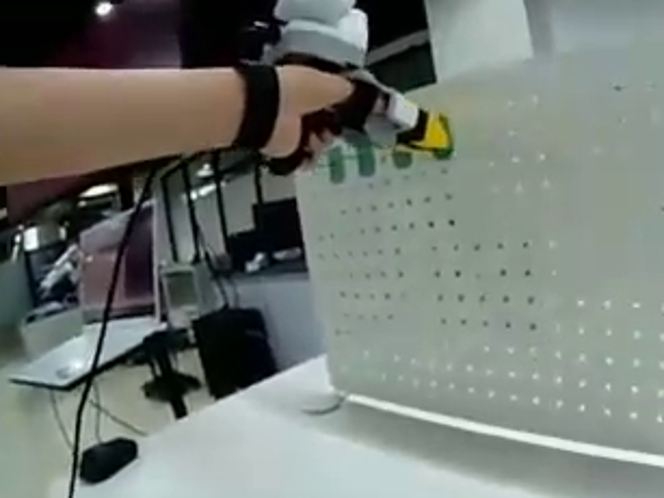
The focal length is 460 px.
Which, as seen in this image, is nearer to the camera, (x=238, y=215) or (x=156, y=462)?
(x=156, y=462)

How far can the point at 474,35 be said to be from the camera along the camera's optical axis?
2626mm

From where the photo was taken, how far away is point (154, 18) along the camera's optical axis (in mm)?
706

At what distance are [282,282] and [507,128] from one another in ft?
7.720

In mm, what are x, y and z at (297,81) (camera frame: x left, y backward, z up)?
(28, -301, 116)

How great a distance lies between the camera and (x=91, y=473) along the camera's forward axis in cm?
48.9

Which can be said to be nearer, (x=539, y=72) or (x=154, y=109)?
(x=154, y=109)

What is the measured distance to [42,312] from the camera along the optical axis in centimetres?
371.9

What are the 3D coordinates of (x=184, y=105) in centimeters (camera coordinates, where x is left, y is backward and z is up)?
(9.2, -26.1, 8.9)

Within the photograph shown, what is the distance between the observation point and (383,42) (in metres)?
3.998

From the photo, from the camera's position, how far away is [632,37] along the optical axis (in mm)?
2099

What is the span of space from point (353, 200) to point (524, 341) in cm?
25.6

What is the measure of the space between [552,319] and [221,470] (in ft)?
1.310

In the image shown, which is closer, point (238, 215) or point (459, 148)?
point (459, 148)

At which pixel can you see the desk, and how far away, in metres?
(444,490), 0.361 metres

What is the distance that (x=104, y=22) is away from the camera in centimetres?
75.0

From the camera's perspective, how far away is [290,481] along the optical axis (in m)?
0.433

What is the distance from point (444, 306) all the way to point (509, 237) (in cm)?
11.1
